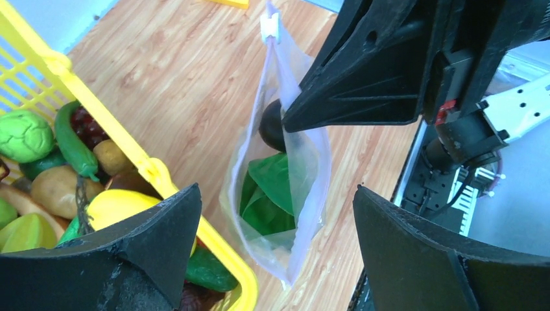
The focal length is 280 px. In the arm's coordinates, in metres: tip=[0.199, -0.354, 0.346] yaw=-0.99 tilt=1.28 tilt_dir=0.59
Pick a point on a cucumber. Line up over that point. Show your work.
Cucumber: at (81, 158)
Where the gripper would land: (280, 246)
Error right in the picture ~ -0.260 m
Error up in the picture ~ 0.095 m
Picture right, in the arm's axes = (cos(yaw), sin(yaw)) = (cos(-0.99), sin(-0.99)) = (0.549, -0.836)
Picture up, in the arm's axes = (-sin(yaw), cos(yaw)) = (0.836, 0.549)
Move = error right * picture right + error up * picture up = -0.260 * (0.549, -0.836) + 0.095 * (0.836, 0.549) = (-0.063, 0.270) m
New position = tip + move = (0.199, -0.354) + (-0.063, 0.270) = (0.136, -0.084) m
Length of the move = sqrt((-0.063)**2 + 0.270**2) = 0.277 m
Lined up before moving (within 0.02 m)? 0.277 >= 0.02, so no
